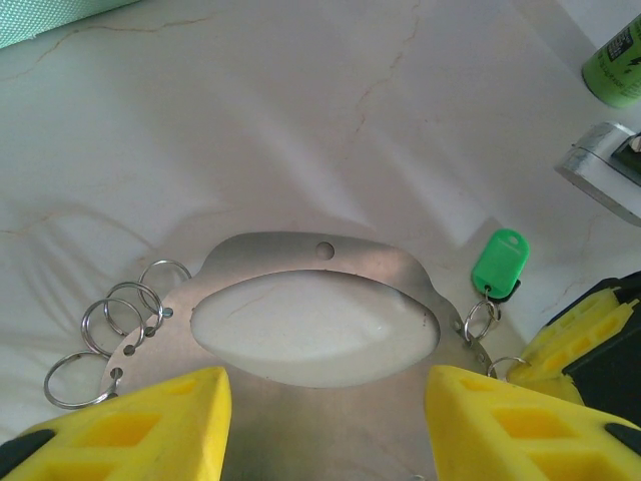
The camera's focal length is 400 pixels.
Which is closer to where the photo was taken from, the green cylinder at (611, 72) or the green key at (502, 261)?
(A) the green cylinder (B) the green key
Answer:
B
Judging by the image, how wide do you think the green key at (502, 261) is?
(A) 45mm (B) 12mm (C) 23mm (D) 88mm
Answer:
C
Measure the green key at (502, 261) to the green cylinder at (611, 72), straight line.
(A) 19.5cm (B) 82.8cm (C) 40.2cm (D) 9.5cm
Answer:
A
